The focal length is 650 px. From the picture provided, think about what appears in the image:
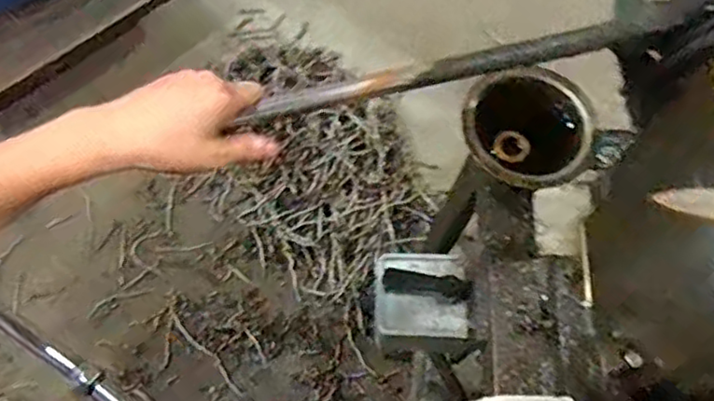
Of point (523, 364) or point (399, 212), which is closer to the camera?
point (523, 364)

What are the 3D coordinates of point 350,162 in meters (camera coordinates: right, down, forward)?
(-0.014, -0.077, 1.334)

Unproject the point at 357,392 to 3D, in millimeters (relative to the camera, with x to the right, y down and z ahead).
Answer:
(2, 378, 1282)

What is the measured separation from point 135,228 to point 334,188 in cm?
43.4

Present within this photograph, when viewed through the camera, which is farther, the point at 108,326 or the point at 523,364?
the point at 108,326

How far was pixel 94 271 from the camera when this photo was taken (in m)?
1.348

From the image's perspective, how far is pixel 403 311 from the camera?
0.681 meters

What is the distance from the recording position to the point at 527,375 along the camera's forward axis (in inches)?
24.49

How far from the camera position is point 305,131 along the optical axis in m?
1.348

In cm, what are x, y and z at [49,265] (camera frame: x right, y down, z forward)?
(-65.1, 13.8, 135.6)

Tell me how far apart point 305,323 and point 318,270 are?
0.359 feet

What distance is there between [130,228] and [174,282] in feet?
0.508

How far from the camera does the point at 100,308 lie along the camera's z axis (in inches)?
52.12

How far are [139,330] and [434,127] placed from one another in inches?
32.78

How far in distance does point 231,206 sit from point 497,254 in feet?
2.784

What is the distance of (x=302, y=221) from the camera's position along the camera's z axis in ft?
4.463

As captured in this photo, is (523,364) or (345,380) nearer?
(523,364)

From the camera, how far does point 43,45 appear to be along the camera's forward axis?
1276 mm

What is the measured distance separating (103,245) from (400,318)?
0.892 m

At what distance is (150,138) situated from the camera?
0.422 meters

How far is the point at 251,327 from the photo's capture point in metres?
1.317
